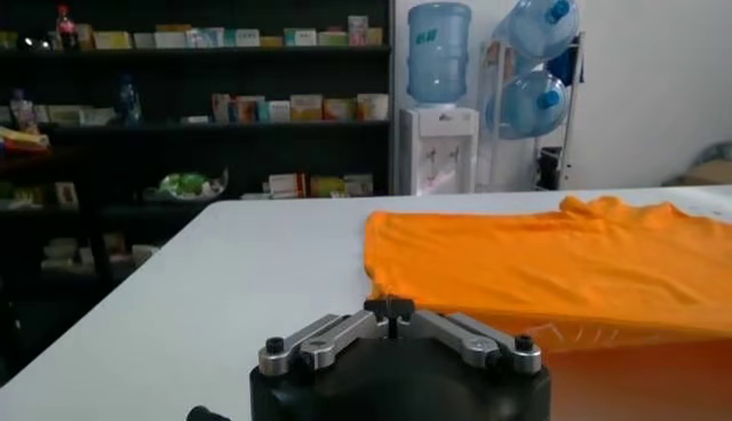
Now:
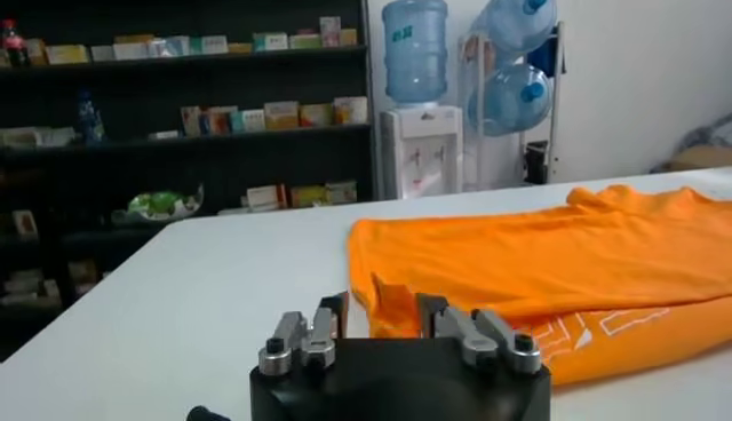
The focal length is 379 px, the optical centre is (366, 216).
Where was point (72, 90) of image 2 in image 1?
[114, 73]
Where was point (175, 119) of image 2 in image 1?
[206, 105]
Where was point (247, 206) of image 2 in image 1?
[268, 192]
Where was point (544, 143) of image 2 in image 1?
[558, 149]
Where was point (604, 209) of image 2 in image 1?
[590, 217]
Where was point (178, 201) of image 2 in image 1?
[206, 183]
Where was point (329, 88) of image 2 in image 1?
[353, 84]
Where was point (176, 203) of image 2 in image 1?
[204, 184]
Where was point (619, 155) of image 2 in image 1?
[633, 165]
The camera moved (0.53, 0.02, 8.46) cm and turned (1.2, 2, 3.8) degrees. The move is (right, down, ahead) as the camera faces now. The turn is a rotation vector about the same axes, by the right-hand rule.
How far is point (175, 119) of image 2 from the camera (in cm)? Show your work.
Match in image 1: (206, 105)
Lens distortion: small
With the camera's turn undone = (206, 105) rotated by (-1.2, -2, -3.8) degrees = (184, 123)
Disparity in x = 184 - 175 = 9 px, too small to triangulate
Depth ≈ 173.0 cm
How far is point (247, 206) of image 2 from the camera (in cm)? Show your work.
Match in image 1: (268, 192)
Lens distortion: small
With the camera's turn undone = (268, 192) rotated by (-1.2, -2, -3.8) degrees = (253, 207)
Disparity in x = 253 - 247 = 6 px, too small to triangulate
Depth ≈ 176.3 cm
